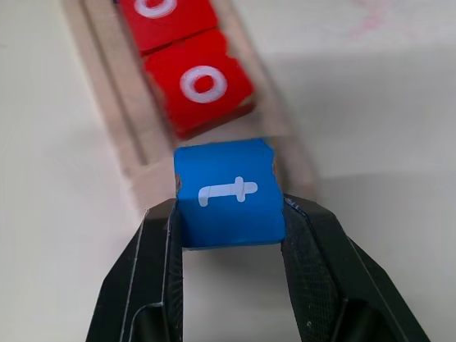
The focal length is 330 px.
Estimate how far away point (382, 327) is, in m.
0.058
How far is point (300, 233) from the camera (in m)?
0.077
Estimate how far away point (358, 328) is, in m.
0.060
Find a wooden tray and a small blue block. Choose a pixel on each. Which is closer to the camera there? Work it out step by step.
Wooden tray: at (144, 143), depth ≈ 13.0 cm
Small blue block: at (230, 198), depth ≈ 9.2 cm
Depths: 9.2 < 13.0
Closer to the camera: small blue block
